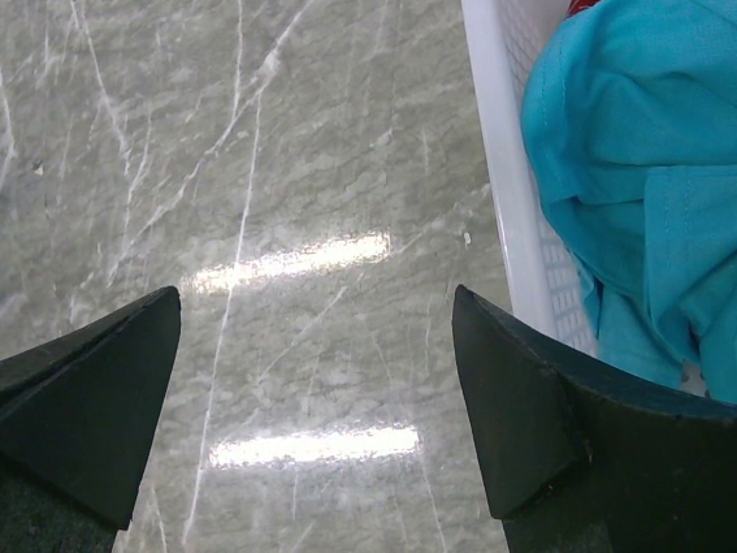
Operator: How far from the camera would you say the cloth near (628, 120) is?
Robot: I'd say 8.4 inches.
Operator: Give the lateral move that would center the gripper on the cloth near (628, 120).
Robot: 5.1 inches to the right, more or less.
